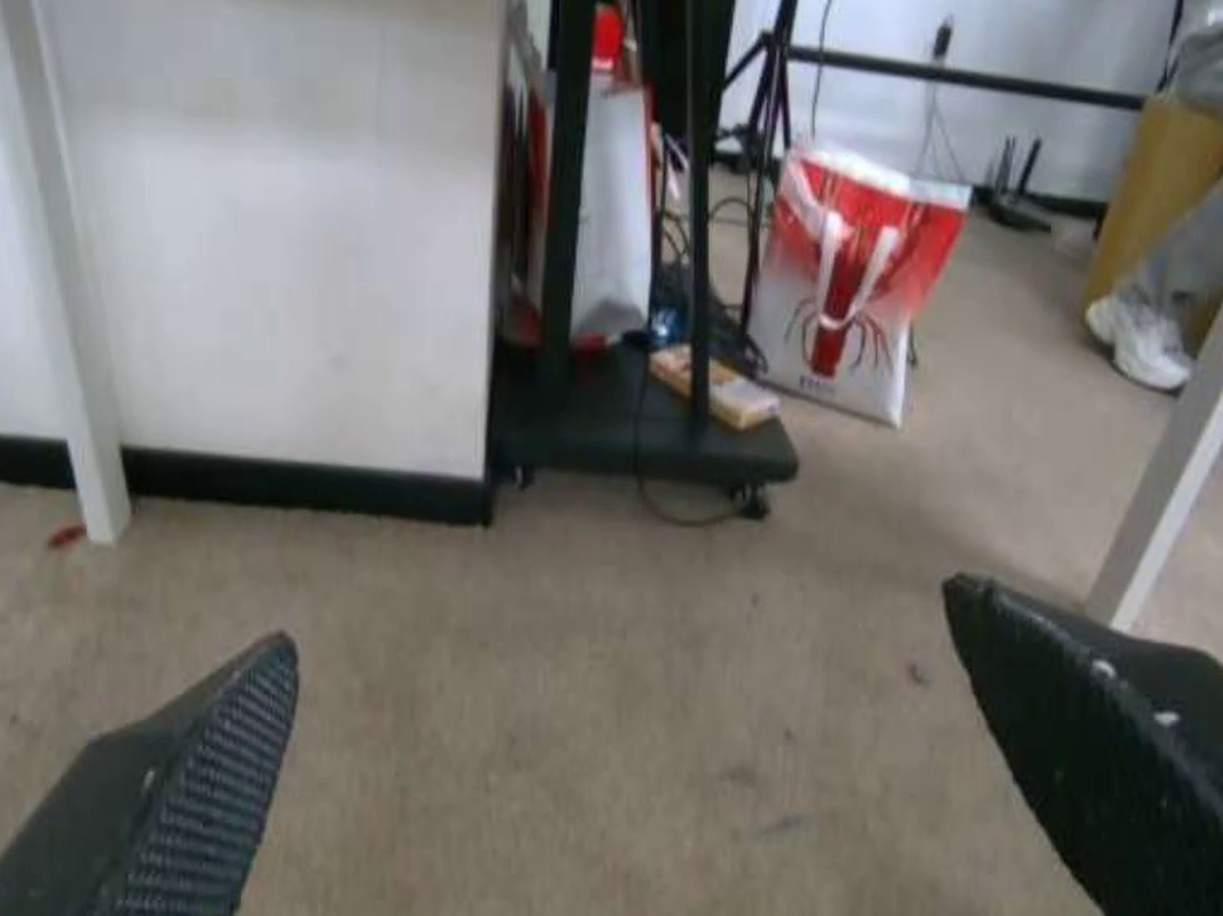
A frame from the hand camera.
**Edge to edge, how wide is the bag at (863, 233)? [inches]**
About 10.0 inches across.

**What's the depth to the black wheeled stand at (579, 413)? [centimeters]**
Estimated at 104.7 centimeters.

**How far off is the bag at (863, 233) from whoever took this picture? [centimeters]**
123.1 centimeters or so.

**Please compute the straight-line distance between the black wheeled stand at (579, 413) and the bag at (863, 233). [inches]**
About 21.6 inches apart.

